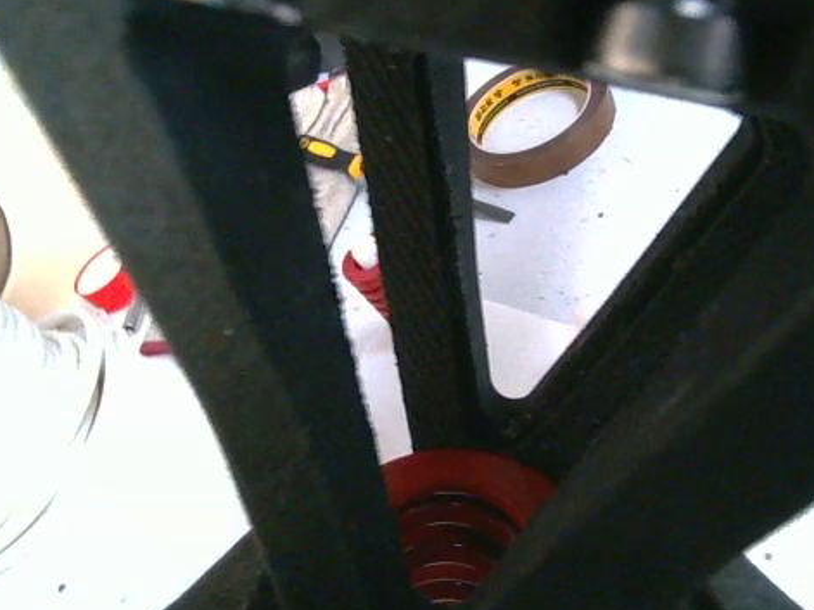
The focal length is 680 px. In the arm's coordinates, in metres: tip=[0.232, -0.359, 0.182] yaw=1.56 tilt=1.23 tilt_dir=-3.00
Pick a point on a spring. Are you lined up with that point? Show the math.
Spring: pixel (450, 522)
Where the gripper would land if it went straight down: (491, 518)
Error right in the picture ~ 0.001 m
Error up in the picture ~ -0.006 m
Picture right, in the arm's axes = (cos(yaw), sin(yaw)) = (cos(1.56), sin(1.56)) = (0.011, 1.000)
Picture up, in the arm's axes = (-sin(yaw), cos(yaw)) = (-1.000, 0.011)
Move = error right * picture right + error up * picture up = 0.001 * (0.011, 1.000) + (-0.006) * (-1.000, 0.011) = (0.006, 0.001) m
Target = tip + move = (0.232, -0.359) + (0.006, 0.001) = (0.238, -0.358) m
Distance to move = sqrt(0.006**2 + 0.001**2) = 0.006 m
Lined up (within 0.02 m)? 0.006 < 0.02, so yes
